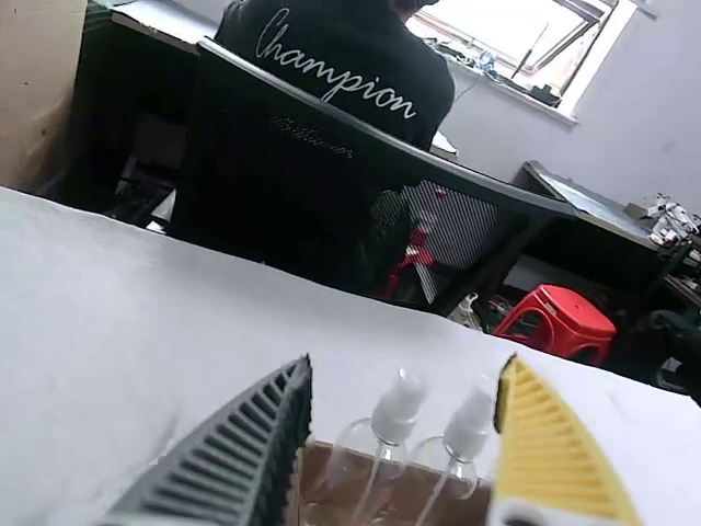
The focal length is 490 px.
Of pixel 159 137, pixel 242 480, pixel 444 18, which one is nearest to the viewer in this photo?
pixel 242 480

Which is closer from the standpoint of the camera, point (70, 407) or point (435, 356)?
point (70, 407)

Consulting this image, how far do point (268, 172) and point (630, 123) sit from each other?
92.31 inches

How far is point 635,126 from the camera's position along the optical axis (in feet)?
7.735

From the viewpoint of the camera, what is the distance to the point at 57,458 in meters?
0.285

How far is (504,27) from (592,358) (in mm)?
1667

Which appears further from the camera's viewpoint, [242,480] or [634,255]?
[634,255]

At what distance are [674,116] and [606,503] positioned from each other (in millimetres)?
2782

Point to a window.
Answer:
(515, 26)

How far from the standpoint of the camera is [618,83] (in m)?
2.276

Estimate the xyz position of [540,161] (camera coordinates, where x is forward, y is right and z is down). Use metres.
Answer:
(2.445, 0.929, -0.504)

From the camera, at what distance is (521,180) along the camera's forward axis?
241.5 centimetres

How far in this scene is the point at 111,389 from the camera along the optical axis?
1.111ft

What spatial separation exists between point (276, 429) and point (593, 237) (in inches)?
90.00

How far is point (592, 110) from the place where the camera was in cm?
233.2

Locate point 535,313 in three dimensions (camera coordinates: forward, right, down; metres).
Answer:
(1.711, 0.631, 0.174)

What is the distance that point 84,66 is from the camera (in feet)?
4.516

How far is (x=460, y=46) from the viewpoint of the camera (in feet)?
8.031
